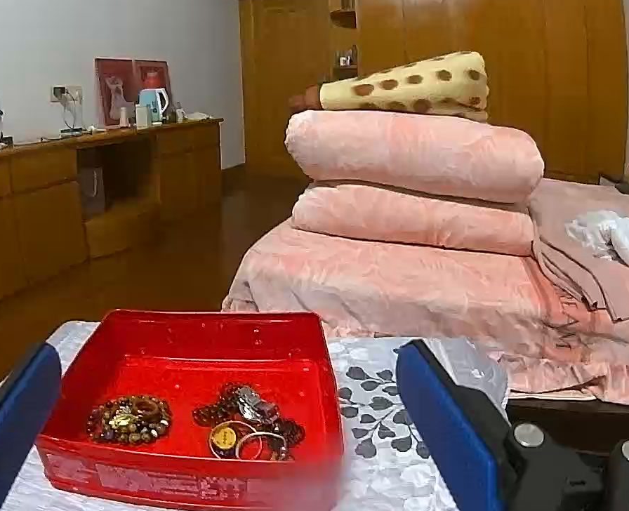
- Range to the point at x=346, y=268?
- 37.4 inches
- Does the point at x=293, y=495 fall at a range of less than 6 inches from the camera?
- nope
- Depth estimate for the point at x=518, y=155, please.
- 36.3 inches
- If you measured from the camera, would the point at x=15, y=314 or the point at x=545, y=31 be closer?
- the point at x=15, y=314
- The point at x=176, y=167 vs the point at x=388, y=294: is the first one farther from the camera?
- yep
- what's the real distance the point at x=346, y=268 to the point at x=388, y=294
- 4.9 inches
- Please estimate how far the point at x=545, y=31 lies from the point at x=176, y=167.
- 115.3 inches
